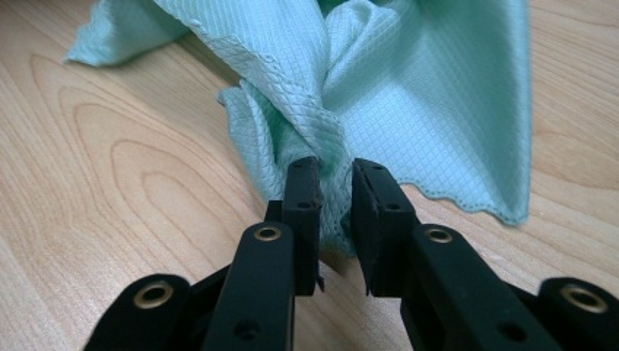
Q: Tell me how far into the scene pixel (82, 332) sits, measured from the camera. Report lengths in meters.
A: 0.092
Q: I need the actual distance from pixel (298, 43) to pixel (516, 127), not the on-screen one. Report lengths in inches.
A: 3.2
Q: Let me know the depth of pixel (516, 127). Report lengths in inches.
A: 4.2
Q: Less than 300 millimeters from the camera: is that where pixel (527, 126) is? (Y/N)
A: Y
